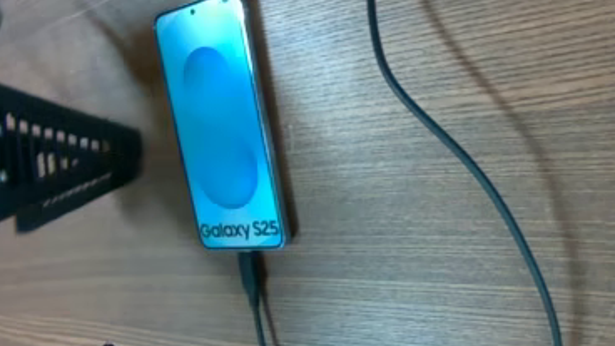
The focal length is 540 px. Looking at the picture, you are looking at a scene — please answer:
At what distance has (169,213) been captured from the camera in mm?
373

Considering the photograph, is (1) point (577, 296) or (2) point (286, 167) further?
(2) point (286, 167)

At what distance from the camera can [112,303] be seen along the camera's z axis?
1.402 feet

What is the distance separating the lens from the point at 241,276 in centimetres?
34.6

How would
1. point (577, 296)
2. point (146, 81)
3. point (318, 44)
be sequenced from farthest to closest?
1. point (146, 81)
2. point (318, 44)
3. point (577, 296)

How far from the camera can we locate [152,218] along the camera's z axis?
0.384 m

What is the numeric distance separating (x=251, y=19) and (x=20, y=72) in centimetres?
22.2

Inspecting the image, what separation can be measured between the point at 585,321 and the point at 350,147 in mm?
143

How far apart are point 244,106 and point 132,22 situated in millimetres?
107

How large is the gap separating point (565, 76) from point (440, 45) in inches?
2.30

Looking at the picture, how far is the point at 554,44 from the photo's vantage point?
21.8 cm

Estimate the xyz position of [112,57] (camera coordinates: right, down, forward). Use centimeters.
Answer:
(-12.4, -7.5, 37.6)

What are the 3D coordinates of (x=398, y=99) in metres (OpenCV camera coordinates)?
(0.046, -0.036, 0.264)

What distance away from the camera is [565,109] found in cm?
22.0

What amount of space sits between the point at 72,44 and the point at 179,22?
11.3cm

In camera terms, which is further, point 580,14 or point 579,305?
point 579,305

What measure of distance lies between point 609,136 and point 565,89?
2.7 cm

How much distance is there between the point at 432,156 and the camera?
0.852ft

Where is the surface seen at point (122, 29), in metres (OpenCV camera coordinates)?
(-0.115, -0.091, 0.366)

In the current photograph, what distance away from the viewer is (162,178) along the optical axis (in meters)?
0.370

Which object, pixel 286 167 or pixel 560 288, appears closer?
pixel 560 288

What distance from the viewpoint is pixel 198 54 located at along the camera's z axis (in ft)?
1.054

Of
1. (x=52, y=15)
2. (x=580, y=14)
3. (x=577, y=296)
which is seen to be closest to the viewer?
(x=580, y=14)
